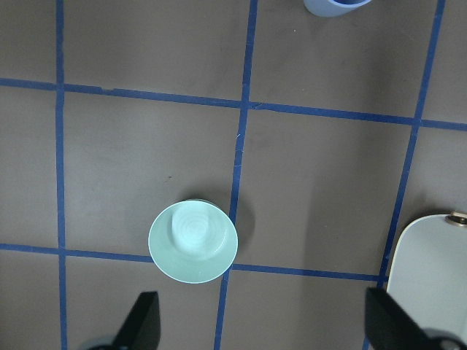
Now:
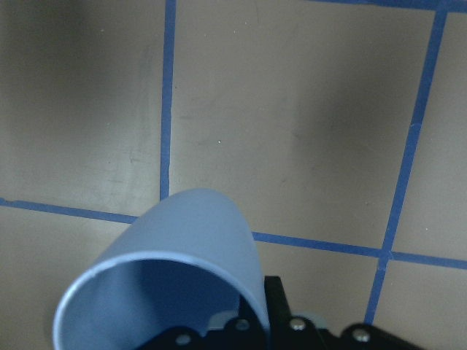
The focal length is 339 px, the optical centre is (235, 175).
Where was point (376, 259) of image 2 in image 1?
[410, 127]
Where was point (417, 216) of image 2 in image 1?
[439, 88]
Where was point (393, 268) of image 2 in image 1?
[423, 134]
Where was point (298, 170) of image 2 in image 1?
[353, 54]
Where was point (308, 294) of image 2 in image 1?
[358, 161]
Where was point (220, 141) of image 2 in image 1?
[294, 31]
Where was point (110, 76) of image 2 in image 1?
out of view
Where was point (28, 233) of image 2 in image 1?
[121, 120]
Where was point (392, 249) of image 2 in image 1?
[422, 117]
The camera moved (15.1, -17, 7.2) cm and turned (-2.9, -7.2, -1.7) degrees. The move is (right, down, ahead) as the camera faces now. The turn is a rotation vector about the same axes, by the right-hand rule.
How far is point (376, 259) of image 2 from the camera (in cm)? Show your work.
In image 1: (410, 127)
Lens distortion: small
Corrected for the turn = (410, 127) rotated by (2.9, 7.2, 1.7) degrees = (472, 111)
Shift in y = 111 - 259 = -148 px
Pixels from centre = 111 - 175 = -64 px
Depth = (focal length × move down - pixels from centre × move ahead) / shift = (339 × (-17) - (-64) × 7.2) / (-148) = (-5763 - (-460.8)) / (-148) = -5302.2 / (-148) = 35.8 cm
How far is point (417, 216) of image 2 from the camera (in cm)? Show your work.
In image 1: (439, 88)
Lens distortion: small
Corrected for the turn = (439, 88) rotated by (2.9, 7.2, 1.7) degrees = (509, 68)
Shift in y = 68 - 216 = -148 px
Pixels from centre = 68 - 175 = -107 px
Depth = (focal length × move down - pixels from centre × move ahead) / shift = (339 × (-17) - (-107) × 7.2) / (-148) = (-5763 - (-770.4)) / (-148) = -4992.6 / (-148) = 33.7 cm
